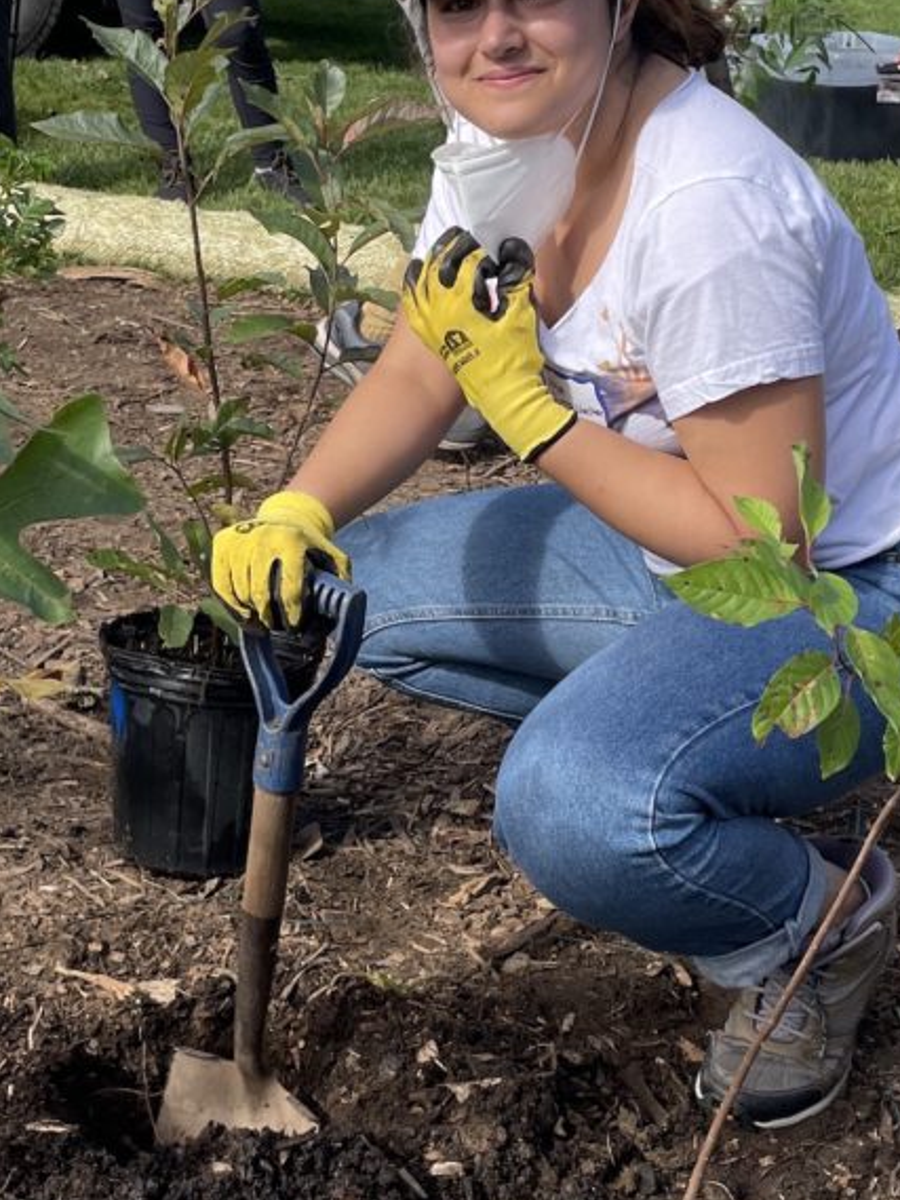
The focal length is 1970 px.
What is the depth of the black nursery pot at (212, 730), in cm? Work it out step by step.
Edges: (204, 615), (204, 883)
True size ≈ 32.8 cm
Size in pixels = 883 - 615 = 268 px
Depth = focal length × true size / size in pixels = 1970 × 32.8 / 268 = 241.1 cm
